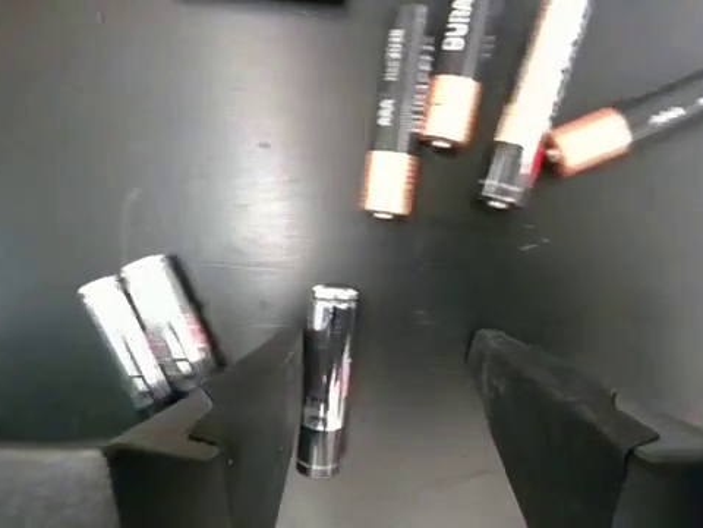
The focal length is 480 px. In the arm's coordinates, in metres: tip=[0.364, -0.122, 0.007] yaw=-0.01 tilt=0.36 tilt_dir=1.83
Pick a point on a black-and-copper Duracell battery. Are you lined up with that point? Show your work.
Black-and-copper Duracell battery: pixel (602, 134)
Where the gripper would land: (389, 352)
Offset right in the image: about 0.042 m
Offset up in the image: about 0.045 m
Image right, in the arm's axes = (cos(yaw), sin(yaw)) = (cos(-0.01), sin(-0.01)) = (1.000, -0.010)
Image up, in the arm's axes = (-sin(yaw), cos(yaw)) = (0.010, 1.000)
Move = offset right * image right + offset up * image up = 0.042 * (1.000, -0.010) + 0.045 * (0.010, 1.000) = (0.042, 0.045) m
Goal = tip + move = (0.364, -0.122) + (0.042, 0.045) = (0.406, -0.077) m
Distance to move = sqrt(0.042^2 + 0.045^2) = 0.062 m
Lined up (within 0.02 m)? 0.062 >= 0.02, so no
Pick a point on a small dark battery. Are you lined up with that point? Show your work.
Small dark battery: pixel (527, 115)
Where the gripper would land: (389, 352)
Offset right in the image: about 0.027 m
Offset up in the image: about 0.050 m
Image right, in the arm's axes = (cos(yaw), sin(yaw)) = (cos(-0.01), sin(-0.01)) = (1.000, -0.010)
Image up, in the arm's axes = (-sin(yaw), cos(yaw)) = (0.010, 1.000)
Move = offset right * image right + offset up * image up = 0.027 * (1.000, -0.010) + 0.050 * (0.010, 1.000) = (0.028, 0.050) m
Goal = tip + move = (0.364, -0.122) + (0.028, 0.050) = (0.392, -0.072) m
Distance to move = sqrt(0.028^2 + 0.050^2) = 0.057 m
Lined up (within 0.02 m)? 0.057 >= 0.02, so no
